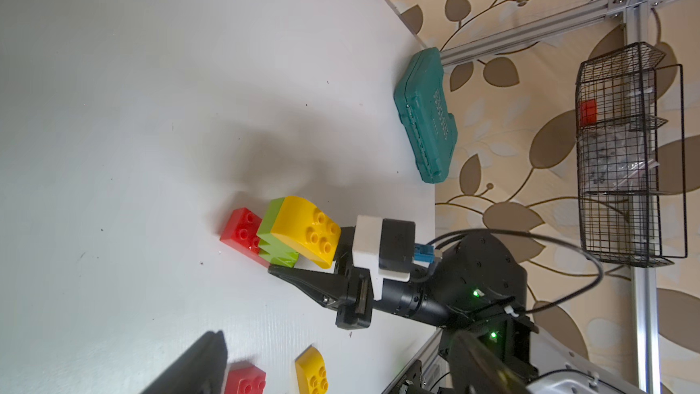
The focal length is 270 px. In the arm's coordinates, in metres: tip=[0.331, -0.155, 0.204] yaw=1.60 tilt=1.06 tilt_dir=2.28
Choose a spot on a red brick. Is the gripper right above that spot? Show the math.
Red brick: at (241, 230)
Spot straight below the gripper: (137, 281)
Error right in the image ≈ 0.073 m
Error up in the image ≈ 0.035 m
Image right, in the arm's axes = (cos(yaw), sin(yaw)) = (cos(1.60), sin(1.60)) = (-0.029, 1.000)
Image up, in the arm's axes = (-sin(yaw), cos(yaw)) = (-1.000, -0.029)
Move = error right × image right + error up × image up = 0.073 × (-0.029, 1.000) + 0.035 × (-1.000, -0.029) = (-0.037, 0.072) m
New position = tip + move = (0.331, -0.155) + (-0.037, 0.072) = (0.294, -0.083) m
Distance to move = √((-0.037)² + 0.072²) = 0.081 m
Lined up (within 0.02 m)? 0.081 ≥ 0.02, so no
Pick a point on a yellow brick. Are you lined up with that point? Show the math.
Yellow brick: at (308, 228)
Spot straight below the gripper: (137, 281)
Error right in the image ≈ 0.091 m
Error up in the image ≈ 0.037 m
Image right, in the arm's axes = (cos(yaw), sin(yaw)) = (cos(1.60), sin(1.60)) = (-0.029, 1.000)
Image up, in the arm's axes = (-sin(yaw), cos(yaw)) = (-1.000, -0.029)
Move = error right × image right + error up × image up = 0.091 × (-0.029, 1.000) + 0.037 × (-1.000, -0.029) = (-0.040, 0.090) m
New position = tip + move = (0.331, -0.155) + (-0.040, 0.090) = (0.291, -0.065) m
Distance to move = √((-0.040)² + 0.090²) = 0.098 m
Lined up (within 0.02 m)? 0.098 ≥ 0.02, so no
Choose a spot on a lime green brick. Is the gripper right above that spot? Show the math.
Lime green brick: at (273, 240)
Spot straight below the gripper: (137, 281)
Error right in the image ≈ 0.080 m
Error up in the image ≈ 0.027 m
Image right, in the arm's axes = (cos(yaw), sin(yaw)) = (cos(1.60), sin(1.60)) = (-0.029, 1.000)
Image up, in the arm's axes = (-sin(yaw), cos(yaw)) = (-1.000, -0.029)
Move = error right × image right + error up × image up = 0.080 × (-0.029, 1.000) + 0.027 × (-1.000, -0.029) = (-0.029, 0.079) m
New position = tip + move = (0.331, -0.155) + (-0.029, 0.079) = (0.302, -0.076) m
Distance to move = √((-0.029)² + 0.079²) = 0.084 m
Lined up (within 0.02 m)? 0.084 ≥ 0.02, so no
